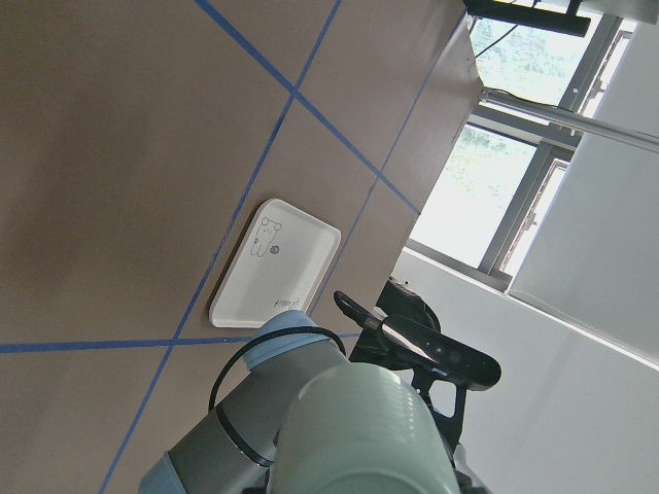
depth order point 194,23 vs point 284,253 - farther: point 284,253
point 109,389 z-depth: 62.1 cm
estimated depth of point 428,444: 14.4 cm
depth reading for point 308,73: 68.3 cm
point 83,56 z-depth: 41.4 cm
point 568,24 z-depth: 105.0 cm
